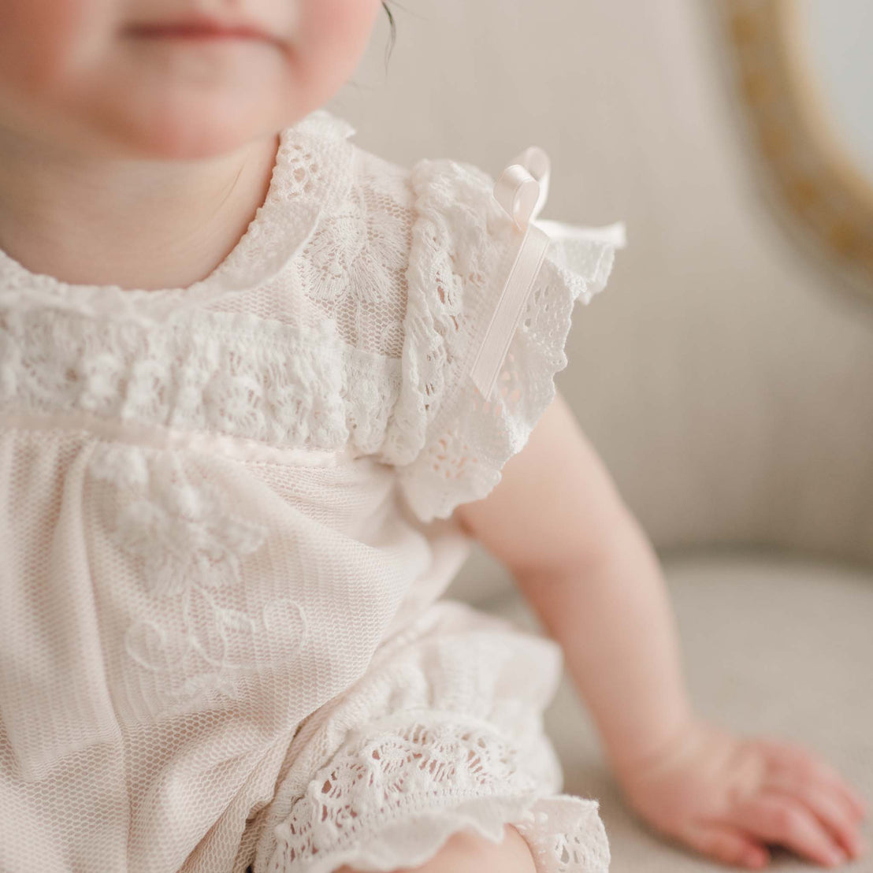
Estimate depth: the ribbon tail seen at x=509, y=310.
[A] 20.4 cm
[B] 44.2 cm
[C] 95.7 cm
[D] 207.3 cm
B

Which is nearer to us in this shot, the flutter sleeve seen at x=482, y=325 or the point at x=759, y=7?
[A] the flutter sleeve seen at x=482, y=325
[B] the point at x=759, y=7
A

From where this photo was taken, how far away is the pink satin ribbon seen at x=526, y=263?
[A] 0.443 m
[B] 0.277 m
A

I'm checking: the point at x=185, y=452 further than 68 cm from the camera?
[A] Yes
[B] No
B

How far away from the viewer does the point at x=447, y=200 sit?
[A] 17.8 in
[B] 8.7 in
A

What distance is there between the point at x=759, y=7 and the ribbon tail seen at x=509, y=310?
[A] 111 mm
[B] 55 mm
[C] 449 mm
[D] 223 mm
D

